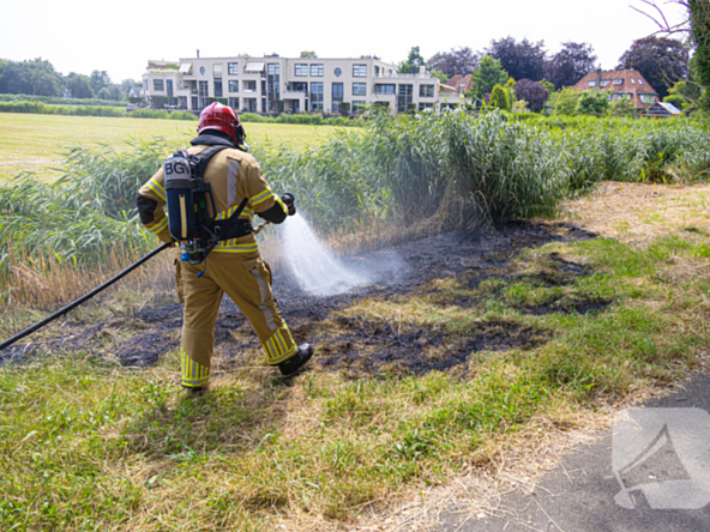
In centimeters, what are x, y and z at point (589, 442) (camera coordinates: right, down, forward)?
(128, 96, 262)

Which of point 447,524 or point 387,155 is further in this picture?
point 387,155

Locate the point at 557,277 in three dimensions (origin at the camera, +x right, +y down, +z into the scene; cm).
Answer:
(230, 13, 547)

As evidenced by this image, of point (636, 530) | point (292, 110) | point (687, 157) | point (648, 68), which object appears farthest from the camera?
point (648, 68)

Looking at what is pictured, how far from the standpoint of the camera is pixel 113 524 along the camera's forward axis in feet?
7.27

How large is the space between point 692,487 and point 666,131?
13387 mm

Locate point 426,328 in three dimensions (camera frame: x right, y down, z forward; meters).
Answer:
(0.63, 0.55, 4.29)

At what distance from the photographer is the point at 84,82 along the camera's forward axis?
49.2 feet

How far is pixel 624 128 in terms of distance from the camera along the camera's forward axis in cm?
1338

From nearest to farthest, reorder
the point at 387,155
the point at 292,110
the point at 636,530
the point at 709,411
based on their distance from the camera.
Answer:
the point at 636,530 < the point at 709,411 < the point at 387,155 < the point at 292,110

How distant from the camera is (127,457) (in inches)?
107

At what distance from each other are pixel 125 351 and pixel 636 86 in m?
70.2

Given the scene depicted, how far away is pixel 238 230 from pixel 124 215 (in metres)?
4.86

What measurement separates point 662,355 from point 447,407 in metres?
1.76

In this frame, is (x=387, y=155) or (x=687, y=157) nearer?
(x=387, y=155)

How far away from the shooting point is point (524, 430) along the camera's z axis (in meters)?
2.73

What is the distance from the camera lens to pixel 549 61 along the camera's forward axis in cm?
6259

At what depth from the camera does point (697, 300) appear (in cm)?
433

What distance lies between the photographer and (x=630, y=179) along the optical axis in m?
11.7

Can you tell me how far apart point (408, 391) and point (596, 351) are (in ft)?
4.73

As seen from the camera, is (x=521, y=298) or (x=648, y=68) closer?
(x=521, y=298)

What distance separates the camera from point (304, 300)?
5.23 metres

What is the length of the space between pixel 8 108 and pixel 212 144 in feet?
37.7
